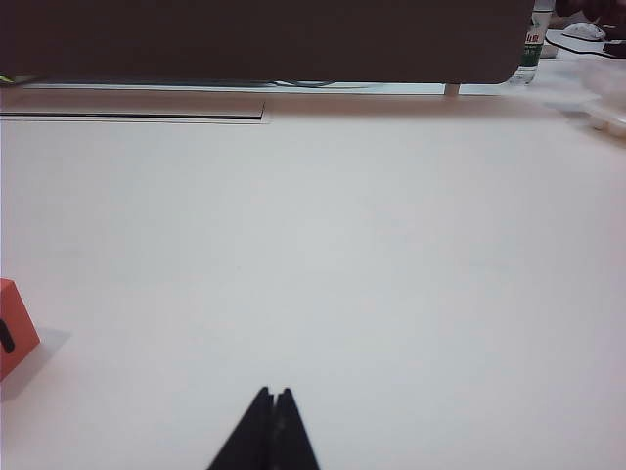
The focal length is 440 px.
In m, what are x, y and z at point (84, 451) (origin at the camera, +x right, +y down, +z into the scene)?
(-0.118, 0.110, 0.225)

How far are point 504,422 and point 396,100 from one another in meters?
0.588

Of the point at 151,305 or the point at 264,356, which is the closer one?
the point at 264,356

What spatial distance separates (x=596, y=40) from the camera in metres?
1.237

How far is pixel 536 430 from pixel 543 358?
5.6 cm

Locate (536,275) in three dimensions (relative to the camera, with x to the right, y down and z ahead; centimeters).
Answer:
(17.4, 3.4, 35.8)

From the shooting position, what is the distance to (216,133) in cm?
59.0

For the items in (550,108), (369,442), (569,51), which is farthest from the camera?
(569,51)

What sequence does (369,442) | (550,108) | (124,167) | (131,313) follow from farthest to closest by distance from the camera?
1. (550,108)
2. (124,167)
3. (131,313)
4. (369,442)

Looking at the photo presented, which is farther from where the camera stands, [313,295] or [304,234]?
[304,234]

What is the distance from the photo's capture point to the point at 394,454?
0.751ft

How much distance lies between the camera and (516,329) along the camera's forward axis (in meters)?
0.306

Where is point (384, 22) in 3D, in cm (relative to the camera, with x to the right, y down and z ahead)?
(10.2, -32.5, 68.7)

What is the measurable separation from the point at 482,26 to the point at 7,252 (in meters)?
0.698

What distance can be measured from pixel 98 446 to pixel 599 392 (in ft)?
0.926

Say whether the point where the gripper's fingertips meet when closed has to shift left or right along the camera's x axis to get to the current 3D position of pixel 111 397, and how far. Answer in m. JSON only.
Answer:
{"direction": "left", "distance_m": 0.108}

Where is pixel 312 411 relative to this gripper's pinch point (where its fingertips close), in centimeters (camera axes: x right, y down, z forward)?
(0.6, 6.2, 15.3)

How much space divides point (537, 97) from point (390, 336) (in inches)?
25.77

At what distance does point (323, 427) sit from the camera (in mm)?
240

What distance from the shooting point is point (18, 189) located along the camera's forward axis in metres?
0.446

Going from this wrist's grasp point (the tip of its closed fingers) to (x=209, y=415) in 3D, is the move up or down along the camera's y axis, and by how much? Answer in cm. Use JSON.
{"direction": "down", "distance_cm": 6.2}

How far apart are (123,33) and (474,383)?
68.1 cm

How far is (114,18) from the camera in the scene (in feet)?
2.156

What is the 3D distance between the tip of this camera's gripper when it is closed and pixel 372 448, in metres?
0.159

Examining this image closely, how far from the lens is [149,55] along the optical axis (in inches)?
27.27

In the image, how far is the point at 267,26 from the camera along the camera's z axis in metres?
0.679

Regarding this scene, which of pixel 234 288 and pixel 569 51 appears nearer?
pixel 234 288
